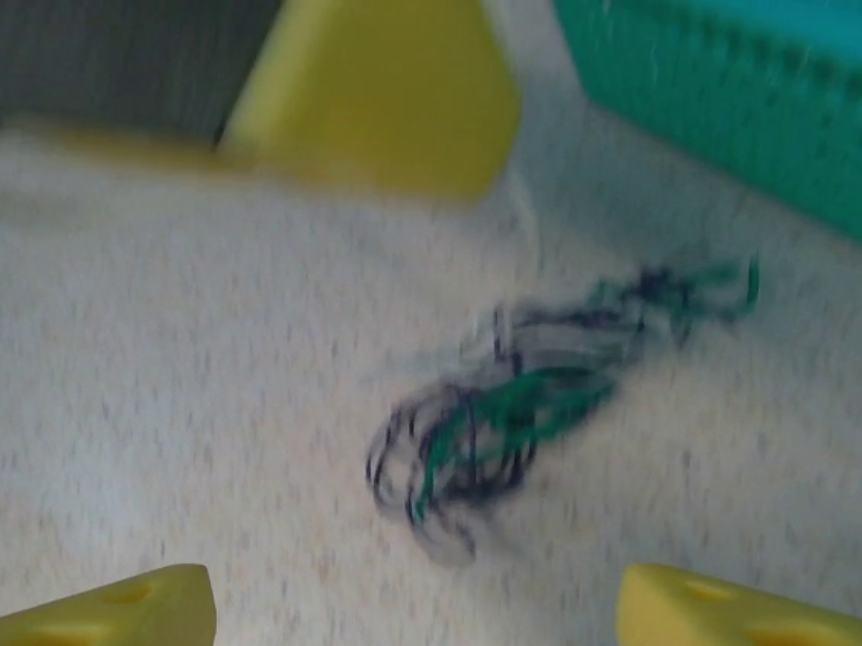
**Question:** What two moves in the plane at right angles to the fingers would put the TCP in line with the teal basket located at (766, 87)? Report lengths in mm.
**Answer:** right by 123 and up by 70

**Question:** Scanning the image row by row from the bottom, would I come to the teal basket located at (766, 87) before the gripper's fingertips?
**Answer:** no

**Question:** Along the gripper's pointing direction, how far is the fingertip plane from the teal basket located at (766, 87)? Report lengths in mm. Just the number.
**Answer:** 159

